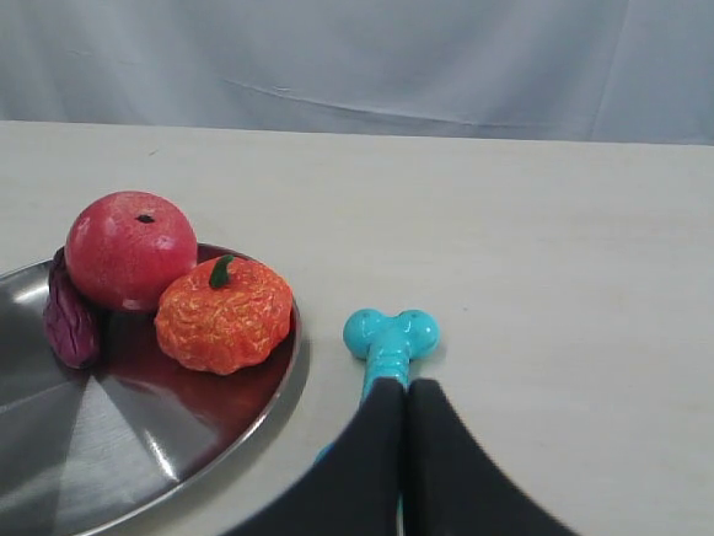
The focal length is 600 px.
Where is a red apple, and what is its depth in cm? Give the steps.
Position in the image: (132, 242)
Endpoints: (86, 296), (171, 202)
Size in pixels = sqrt((171 - 86)^2 + (296 - 202)^2) = 127 px
Real size ≈ 8.2 cm
Distance = focal length * real size / size in pixels = 600 * 8.2 / 127 = 38.7 cm
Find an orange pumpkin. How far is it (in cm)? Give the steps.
Position in the image: (223, 319)
Endpoints: (160, 299), (290, 331)
Size in pixels = sqrt((290 - 160)^2 + (331 - 299)^2) = 134 px
Real size ≈ 8.1 cm
Distance = focal length * real size / size in pixels = 600 * 8.1 / 134 = 36.3 cm
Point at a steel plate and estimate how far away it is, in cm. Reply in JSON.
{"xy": [102, 441], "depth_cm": 34.1}
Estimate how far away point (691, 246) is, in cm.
48.1
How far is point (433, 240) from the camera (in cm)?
50.3
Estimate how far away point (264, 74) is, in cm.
100.8
